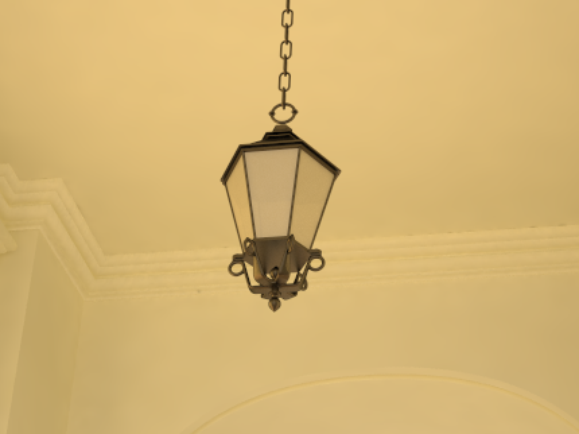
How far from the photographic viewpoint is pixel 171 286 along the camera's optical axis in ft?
29.3

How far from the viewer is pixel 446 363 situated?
8.27m

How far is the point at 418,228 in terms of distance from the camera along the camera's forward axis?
339 inches

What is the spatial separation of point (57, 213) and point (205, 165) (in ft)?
3.82

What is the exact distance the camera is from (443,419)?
29.4ft

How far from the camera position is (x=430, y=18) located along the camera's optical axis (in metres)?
6.86

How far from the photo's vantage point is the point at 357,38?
702 centimetres

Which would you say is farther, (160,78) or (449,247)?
(449,247)

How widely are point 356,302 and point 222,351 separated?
3.43 ft

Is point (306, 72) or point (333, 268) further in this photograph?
point (333, 268)

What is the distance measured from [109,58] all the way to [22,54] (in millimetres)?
525

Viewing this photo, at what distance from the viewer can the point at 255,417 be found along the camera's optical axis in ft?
28.6

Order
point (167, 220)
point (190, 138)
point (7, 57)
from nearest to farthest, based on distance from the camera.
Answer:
point (7, 57), point (190, 138), point (167, 220)

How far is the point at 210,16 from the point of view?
6914 millimetres

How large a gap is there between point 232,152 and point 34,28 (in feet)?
5.17

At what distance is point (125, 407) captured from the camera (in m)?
8.49

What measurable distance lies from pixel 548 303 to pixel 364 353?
4.47 feet

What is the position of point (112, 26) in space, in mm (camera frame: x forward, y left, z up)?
(7005, 1027, 1092)

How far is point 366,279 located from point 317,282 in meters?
0.37

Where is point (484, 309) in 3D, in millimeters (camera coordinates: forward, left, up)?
(8468, -1401, -668)

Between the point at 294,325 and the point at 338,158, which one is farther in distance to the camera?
the point at 294,325

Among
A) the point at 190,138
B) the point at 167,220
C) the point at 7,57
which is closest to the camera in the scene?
the point at 7,57

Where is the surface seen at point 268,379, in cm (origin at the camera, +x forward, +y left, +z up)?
(843, 15, -117)
